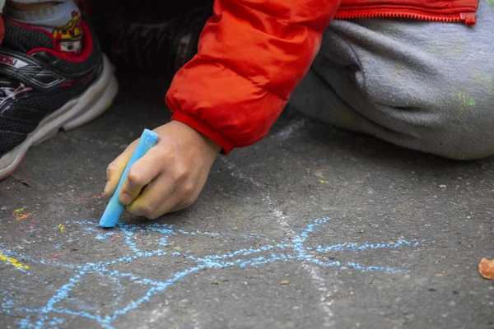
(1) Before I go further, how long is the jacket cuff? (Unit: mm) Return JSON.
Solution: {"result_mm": 65}
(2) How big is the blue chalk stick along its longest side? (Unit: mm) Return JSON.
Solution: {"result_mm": 98}
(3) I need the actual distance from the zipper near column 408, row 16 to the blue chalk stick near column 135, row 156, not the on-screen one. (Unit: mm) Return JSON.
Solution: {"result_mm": 325}
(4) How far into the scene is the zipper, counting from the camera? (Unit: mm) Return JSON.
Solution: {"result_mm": 938}
